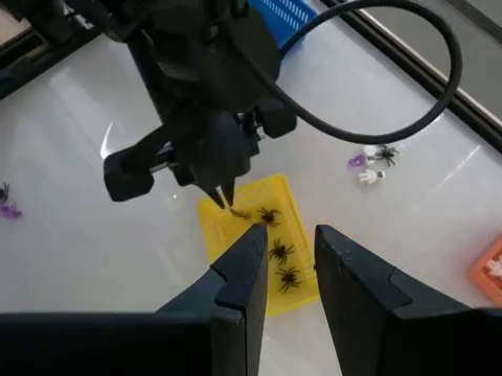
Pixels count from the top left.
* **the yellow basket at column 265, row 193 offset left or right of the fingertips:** Left by 0.5 inches
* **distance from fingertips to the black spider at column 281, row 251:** 13.2 inches
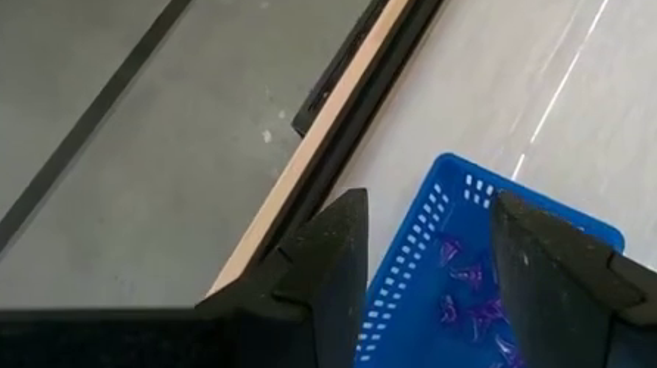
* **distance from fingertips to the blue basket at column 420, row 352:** 9.1 inches
